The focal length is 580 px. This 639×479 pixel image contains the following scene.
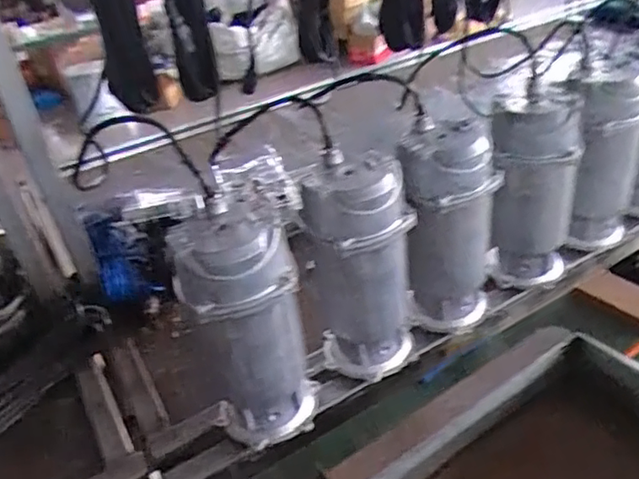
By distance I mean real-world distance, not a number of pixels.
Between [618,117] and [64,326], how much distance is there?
0.902m

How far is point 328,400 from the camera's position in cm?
79.2

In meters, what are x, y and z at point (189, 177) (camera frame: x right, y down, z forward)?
(-0.309, -0.147, 1.385)

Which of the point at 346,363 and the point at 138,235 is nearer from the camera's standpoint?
the point at 346,363

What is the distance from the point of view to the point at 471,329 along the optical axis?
0.882 m

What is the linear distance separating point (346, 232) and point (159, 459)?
389 mm

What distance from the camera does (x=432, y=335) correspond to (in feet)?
2.868

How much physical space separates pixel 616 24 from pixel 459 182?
2.092ft

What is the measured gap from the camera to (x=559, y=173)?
82.2 centimetres

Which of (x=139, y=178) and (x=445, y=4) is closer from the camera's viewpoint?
(x=445, y=4)

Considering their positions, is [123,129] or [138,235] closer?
[138,235]

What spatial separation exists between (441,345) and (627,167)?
416 millimetres

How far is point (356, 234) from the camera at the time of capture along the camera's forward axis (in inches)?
27.43

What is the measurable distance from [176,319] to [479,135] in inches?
22.56

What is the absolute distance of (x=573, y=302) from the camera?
1681 millimetres

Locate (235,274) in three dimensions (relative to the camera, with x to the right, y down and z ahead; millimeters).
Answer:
(-86, 36, 598)

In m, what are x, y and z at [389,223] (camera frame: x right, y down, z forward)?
(0.087, -0.020, 0.711)

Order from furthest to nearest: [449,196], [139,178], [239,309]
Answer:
[139,178] → [449,196] → [239,309]

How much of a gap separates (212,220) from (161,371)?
14.53 inches

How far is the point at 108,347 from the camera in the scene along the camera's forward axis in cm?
92.0

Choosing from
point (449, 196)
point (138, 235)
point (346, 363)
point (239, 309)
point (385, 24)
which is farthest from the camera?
point (138, 235)

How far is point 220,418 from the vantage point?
78.0cm

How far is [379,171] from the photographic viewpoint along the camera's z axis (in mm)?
692
